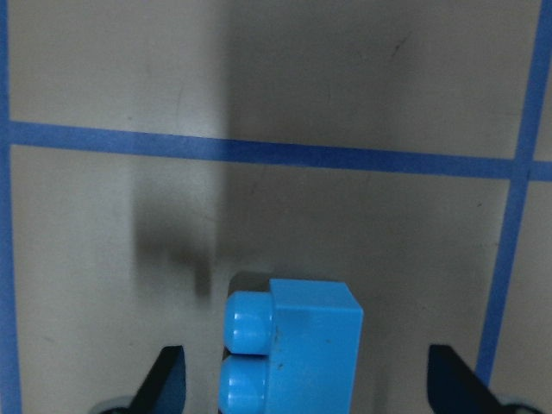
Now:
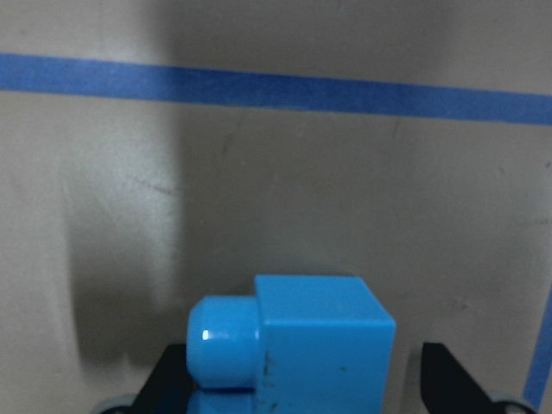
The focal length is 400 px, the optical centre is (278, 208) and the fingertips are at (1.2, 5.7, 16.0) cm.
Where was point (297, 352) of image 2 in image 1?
[297, 327]
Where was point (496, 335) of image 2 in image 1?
[448, 330]
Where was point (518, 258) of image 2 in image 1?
[462, 272]
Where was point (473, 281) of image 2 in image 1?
[428, 288]
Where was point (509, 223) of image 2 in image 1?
[453, 246]
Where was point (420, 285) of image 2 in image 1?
[389, 289]
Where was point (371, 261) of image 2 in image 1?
[353, 271]
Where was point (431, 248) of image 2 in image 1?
[397, 263]
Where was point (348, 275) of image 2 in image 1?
[336, 281]
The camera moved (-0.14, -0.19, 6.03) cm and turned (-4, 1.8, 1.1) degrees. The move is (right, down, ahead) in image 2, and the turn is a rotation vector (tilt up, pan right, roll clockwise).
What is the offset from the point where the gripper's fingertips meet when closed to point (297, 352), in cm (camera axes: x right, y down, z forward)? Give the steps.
Same point in image 1: (297, 327)
Lens distortion: small
With the camera's turn undone = (297, 327) rotated by (4, -1.8, -1.1) degrees = (286, 297)
Disparity in y = 297 - 352 = -55 px
Pixels from centre = 297 - 208 = 89 px
Depth = (focal length × move down - pixels from centre × move ahead) / disparity = (400 × (-0.19) - 89 × 6.03) / (-55) = (-76 - 536.67) / (-55) = -612.67 / (-55) = 11.1 cm
Right of the camera = (x - centre x) × depth / focal length = (297 - 278) × 11.1 / 400 = 0.5 cm
Down from the camera = (y - centre y) × depth / focal length = (352 - 208) × 11.1 / 400 = 4.0 cm
From the fingertips = (right, down, depth) - fingertips = (0.5, 4.0, 11.1) - (1.2, 5.7, 16.0) = (-0.7, -1.7, -4.9) cm
Between the fingers? no
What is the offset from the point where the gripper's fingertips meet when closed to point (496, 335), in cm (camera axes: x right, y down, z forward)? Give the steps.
Same point in image 1: (448, 330)
Lens distortion: small
With the camera's turn undone = (448, 330) rotated by (4, -1.8, -1.1) degrees = (432, 296)
Disparity in x = 432 - 496 = -64 px
Pixels from centre = 432 - 278 = 154 px
Depth = (focal length × move right - pixels from centre × move ahead) / disparity = (400 × (-0.14) - 154 × 6.03) / (-64) = (-56 - 928.62) / (-64) = -984.62 / (-64) = 15.4 cm
Right of the camera = (x - centre x) × depth / focal length = (496 - 278) × 15.4 / 400 = 8.4 cm
Down from the camera = (y - centre y) × depth / focal length = (335 - 208) × 15.4 / 400 = 4.9 cm
From the fingertips = (right, down, depth) - fingertips = (8.4, 4.9, 15.4) - (1.2, 5.7, 16.0) = (7.2, -0.8, -0.6) cm
Between the fingers? no
